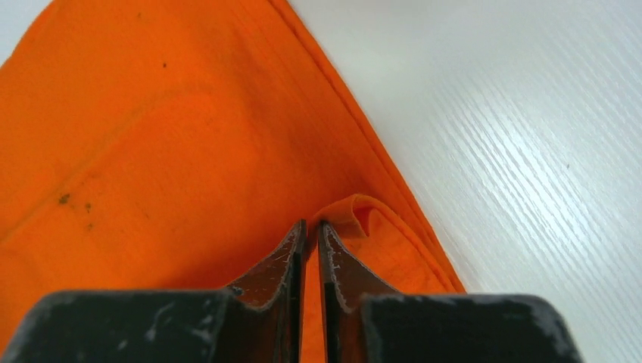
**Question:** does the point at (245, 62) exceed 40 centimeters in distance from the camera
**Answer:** No

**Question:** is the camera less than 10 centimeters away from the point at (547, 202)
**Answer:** No

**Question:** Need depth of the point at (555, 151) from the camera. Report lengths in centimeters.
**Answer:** Its depth is about 15.8 centimeters.

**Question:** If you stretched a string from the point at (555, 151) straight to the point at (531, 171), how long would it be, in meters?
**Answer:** approx 0.014 meters

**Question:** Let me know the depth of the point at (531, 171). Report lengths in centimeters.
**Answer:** 16.2 centimeters or so.

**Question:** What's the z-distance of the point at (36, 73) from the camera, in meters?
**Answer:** 0.239 meters from the camera.

